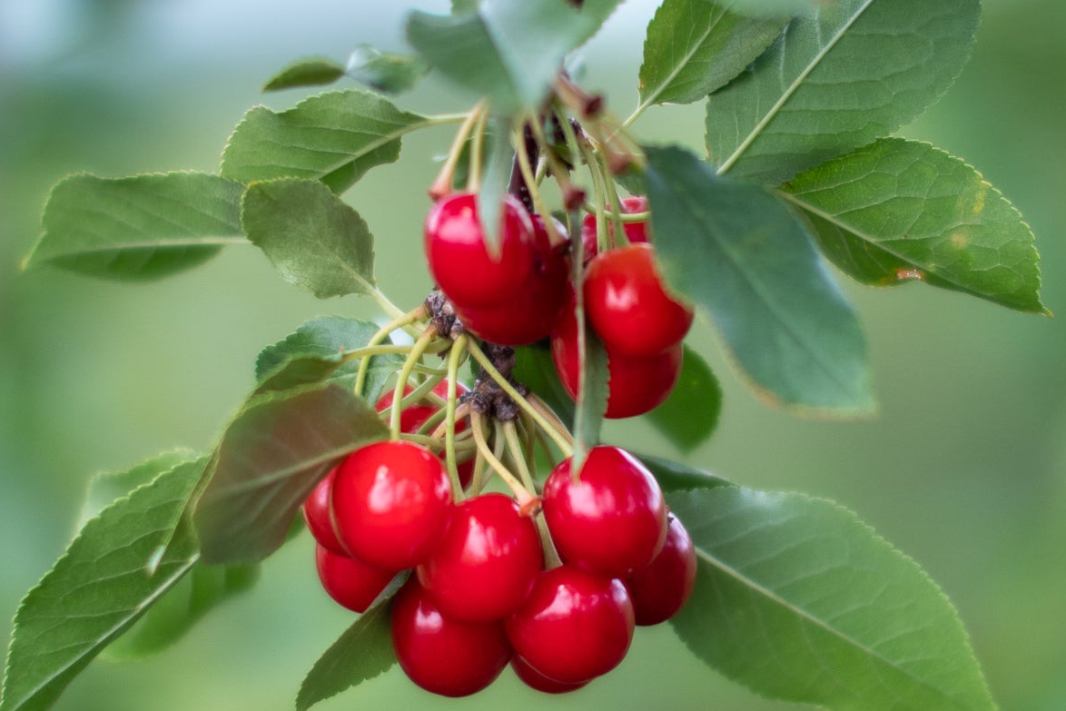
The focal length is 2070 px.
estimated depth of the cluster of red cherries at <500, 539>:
321mm.
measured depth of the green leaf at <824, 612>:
348mm.
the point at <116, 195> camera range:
358mm.
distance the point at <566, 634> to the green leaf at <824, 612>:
50mm.
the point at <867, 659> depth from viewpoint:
343mm.
